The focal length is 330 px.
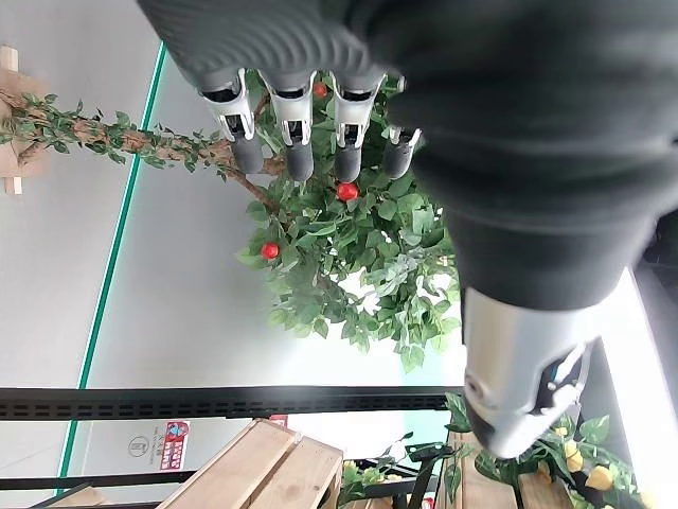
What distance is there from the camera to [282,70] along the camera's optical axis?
7.5 cm

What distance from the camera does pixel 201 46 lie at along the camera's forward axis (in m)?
0.071

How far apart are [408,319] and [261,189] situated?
635mm

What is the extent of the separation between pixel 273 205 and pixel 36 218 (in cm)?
90.4

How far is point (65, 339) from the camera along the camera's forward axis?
119.9 cm

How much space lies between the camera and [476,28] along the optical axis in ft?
0.148

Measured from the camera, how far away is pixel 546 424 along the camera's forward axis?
7.8cm

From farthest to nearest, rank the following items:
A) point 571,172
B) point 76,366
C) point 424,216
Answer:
point 76,366 > point 424,216 > point 571,172

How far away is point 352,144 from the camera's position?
0.170 meters

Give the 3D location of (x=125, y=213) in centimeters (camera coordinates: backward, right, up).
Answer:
(-137.4, -91.4, 25.5)

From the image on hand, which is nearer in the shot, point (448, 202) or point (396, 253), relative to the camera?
point (448, 202)

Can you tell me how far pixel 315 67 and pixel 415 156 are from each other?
0.029m

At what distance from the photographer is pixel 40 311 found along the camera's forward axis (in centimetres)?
119.0

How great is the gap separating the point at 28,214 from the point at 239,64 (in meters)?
1.592

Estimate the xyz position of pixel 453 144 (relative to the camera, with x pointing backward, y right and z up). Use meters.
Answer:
(-0.057, 0.018, 0.022)

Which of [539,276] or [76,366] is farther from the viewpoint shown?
[76,366]

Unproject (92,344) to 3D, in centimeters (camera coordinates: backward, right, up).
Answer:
(-121.6, -92.8, -25.0)

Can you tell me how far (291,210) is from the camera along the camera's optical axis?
1039 millimetres

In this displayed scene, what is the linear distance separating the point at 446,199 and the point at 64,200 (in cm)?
165.8

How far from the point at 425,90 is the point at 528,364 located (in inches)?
2.24

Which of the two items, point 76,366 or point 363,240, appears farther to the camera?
point 76,366

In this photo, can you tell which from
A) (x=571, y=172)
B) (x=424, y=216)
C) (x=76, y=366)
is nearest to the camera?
(x=571, y=172)

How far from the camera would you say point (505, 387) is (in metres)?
0.075
